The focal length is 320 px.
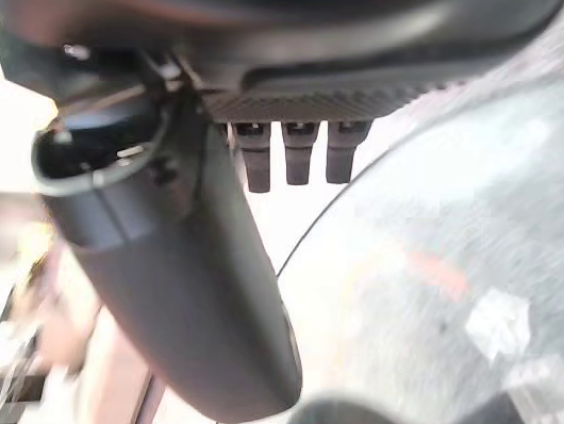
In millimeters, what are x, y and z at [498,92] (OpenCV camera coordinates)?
(114, -63, 175)

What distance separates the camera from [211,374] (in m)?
0.09

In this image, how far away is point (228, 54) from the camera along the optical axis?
0.05 m

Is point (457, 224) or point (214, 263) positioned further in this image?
point (457, 224)

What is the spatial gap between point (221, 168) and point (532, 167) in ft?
0.53

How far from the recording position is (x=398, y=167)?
24.0 cm

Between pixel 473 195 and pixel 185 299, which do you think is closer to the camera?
pixel 185 299

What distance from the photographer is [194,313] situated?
0.237ft

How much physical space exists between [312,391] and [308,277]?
0.366 ft

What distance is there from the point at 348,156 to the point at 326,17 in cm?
9.0

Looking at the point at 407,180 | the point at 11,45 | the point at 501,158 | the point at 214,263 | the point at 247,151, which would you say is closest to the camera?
the point at 11,45

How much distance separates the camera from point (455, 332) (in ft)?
0.63

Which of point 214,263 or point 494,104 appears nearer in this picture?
point 214,263

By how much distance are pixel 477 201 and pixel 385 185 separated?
7.4 centimetres

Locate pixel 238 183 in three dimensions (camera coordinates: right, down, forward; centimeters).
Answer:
(-1.0, -0.7, 7.7)

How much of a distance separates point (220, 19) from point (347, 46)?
0.02m

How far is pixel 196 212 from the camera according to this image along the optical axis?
0.202 ft

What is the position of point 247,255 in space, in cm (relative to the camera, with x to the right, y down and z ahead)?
(-0.8, 1.0, 7.8)

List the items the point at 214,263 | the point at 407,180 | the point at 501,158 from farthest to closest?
the point at 407,180
the point at 501,158
the point at 214,263

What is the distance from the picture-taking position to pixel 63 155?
5.7 centimetres

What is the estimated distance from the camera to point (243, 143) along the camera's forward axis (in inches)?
4.98

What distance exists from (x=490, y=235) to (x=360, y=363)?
15.1 cm

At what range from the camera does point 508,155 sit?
0.557 feet
